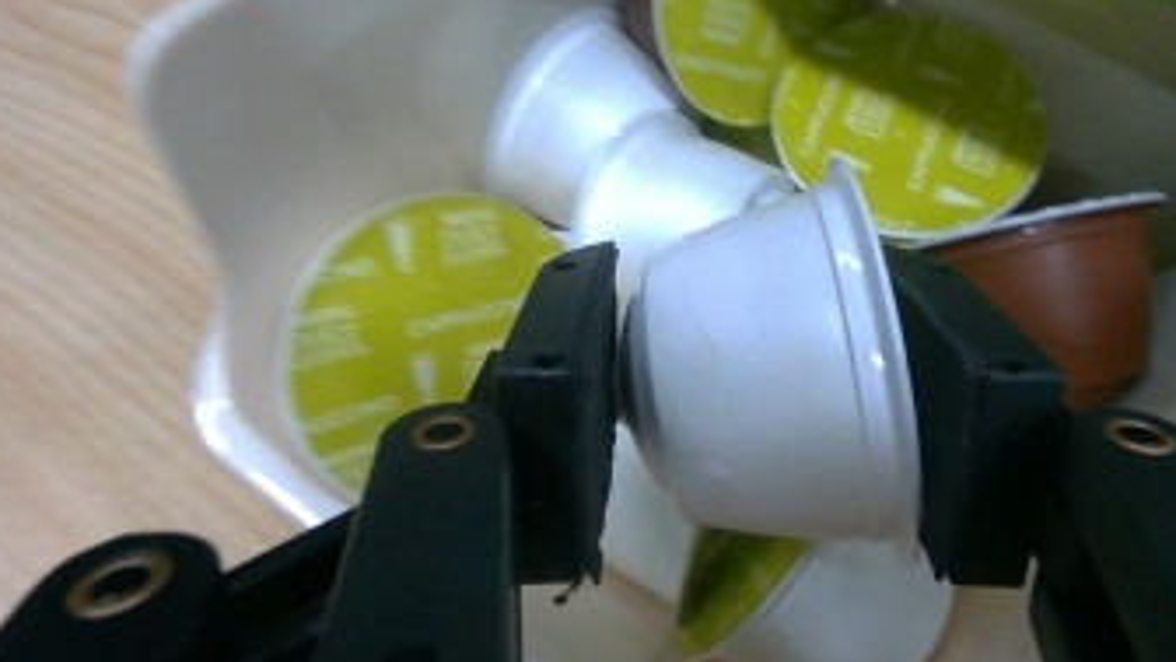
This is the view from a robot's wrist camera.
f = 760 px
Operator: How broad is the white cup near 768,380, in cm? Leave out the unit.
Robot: 3.0
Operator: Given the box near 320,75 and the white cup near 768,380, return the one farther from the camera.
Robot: box
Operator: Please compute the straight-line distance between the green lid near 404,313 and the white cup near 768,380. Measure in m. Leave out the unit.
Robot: 0.064
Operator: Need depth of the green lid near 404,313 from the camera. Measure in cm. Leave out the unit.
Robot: 11.8
